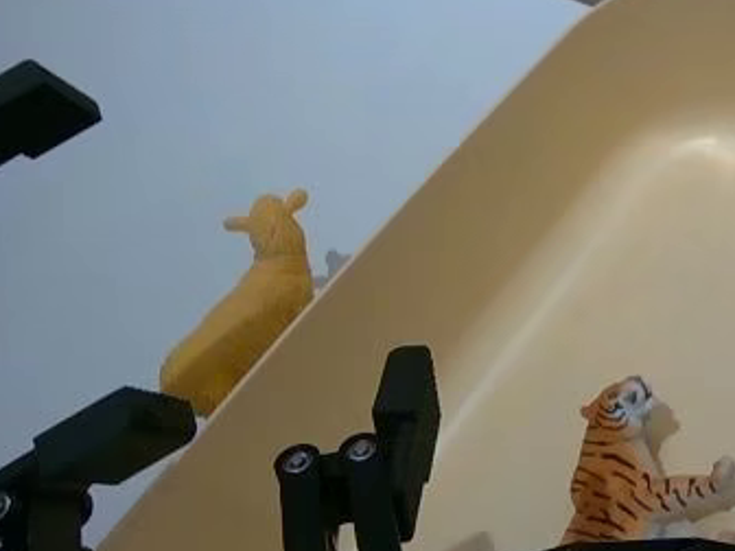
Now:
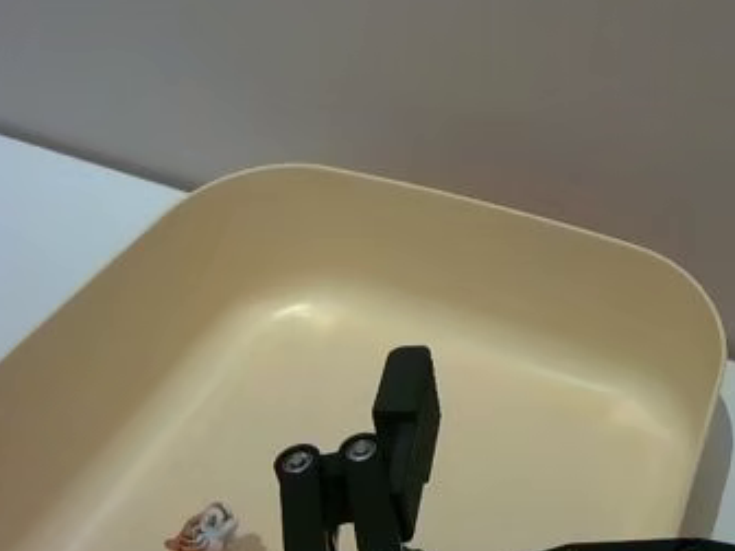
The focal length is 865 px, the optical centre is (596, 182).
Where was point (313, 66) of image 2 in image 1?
out of view
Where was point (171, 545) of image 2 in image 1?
[586, 413]
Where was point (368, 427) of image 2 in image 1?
out of view
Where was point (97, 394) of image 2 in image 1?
[500, 232]
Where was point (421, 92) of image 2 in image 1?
out of view
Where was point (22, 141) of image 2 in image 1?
out of view
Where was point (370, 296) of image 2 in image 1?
out of view
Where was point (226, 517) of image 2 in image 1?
[647, 395]
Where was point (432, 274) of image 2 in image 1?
out of view
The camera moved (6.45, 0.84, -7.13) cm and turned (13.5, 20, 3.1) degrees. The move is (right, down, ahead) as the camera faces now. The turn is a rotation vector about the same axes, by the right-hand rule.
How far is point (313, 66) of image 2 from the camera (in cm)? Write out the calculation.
Match in image 1: out of view, so can't triangulate
Depth by eye ≈ 38.9 cm
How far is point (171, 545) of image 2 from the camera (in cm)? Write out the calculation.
Match in image 1: (586, 413)
Lens distortion: small
Without the rotation = (586, 413) rotated by (-13.5, -20, -3.1) degrees = (272, 688)
Shift in y = 688 − 545 = 143 px
Pixels from centre = 688 − 182 = 506 px
Depth = (focal length × move down − pixels from centre × move ahead) / shift = (865 × 0.84 − 506 × (-7.13)) / 143 = (726.6 − (-3607.78)) / 143 = 4334.38 / 143 = 30.3 cm
